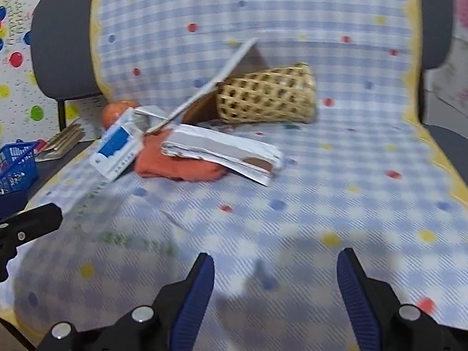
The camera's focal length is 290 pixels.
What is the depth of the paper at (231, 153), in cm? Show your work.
Real size ≈ 12.5 cm
Edge pixels: (170, 134), (280, 169)
Size in the image = √((280 − 170)² + (169 − 134)²) = 115 px
Depth = focal length × real size / size in the image = 290 × 12.5 / 115 = 31.5 cm
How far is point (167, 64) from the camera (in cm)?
42.6
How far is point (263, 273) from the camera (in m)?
0.209
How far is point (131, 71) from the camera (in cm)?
43.3
